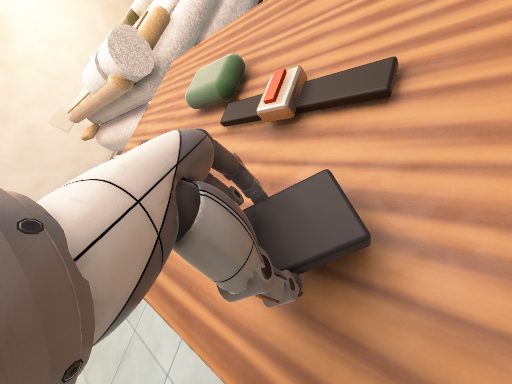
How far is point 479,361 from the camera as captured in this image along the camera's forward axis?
124 mm

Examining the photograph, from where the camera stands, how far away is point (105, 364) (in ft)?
5.312

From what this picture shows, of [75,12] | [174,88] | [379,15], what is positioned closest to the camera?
[379,15]

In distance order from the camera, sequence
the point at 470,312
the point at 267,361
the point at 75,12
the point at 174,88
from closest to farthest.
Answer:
the point at 470,312 < the point at 267,361 < the point at 174,88 < the point at 75,12

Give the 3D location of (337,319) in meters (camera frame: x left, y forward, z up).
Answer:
(-0.062, 0.173, -0.098)

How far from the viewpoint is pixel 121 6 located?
11.899 feet

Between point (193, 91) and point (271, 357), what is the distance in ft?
1.471

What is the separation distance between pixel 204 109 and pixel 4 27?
4.168 m

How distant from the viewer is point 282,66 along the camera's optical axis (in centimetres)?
36.9

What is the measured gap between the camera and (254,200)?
200 millimetres

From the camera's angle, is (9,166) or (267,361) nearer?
(267,361)

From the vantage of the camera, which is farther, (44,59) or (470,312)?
(44,59)

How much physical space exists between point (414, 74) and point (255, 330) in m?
0.288

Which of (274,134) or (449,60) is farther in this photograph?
(274,134)

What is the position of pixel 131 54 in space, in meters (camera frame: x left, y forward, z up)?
(0.682, 1.236, 0.753)

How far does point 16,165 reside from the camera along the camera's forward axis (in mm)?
2933

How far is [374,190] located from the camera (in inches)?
7.73

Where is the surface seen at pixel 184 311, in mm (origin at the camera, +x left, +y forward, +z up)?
(87, 274, -145)

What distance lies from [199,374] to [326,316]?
4.225ft

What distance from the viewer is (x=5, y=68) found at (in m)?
2.797

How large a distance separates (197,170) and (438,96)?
220 millimetres

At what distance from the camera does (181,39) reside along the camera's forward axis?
4.807 ft

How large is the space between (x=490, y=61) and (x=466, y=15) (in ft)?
0.220
